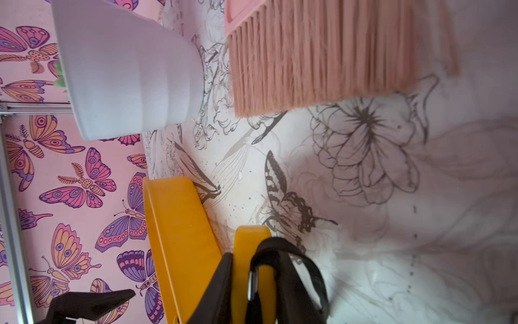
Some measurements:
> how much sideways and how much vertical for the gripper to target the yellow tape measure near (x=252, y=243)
left 0.2 cm, up 1.6 cm
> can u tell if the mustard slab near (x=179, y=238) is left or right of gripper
left
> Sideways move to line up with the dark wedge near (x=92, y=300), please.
left 20.2 cm
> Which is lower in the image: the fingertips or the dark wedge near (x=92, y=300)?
the dark wedge near (x=92, y=300)
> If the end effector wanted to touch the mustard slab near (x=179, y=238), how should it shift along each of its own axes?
left 9.0 cm, down 8.8 cm, forward 9.1 cm
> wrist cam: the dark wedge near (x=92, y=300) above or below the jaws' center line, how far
down 16.0 cm
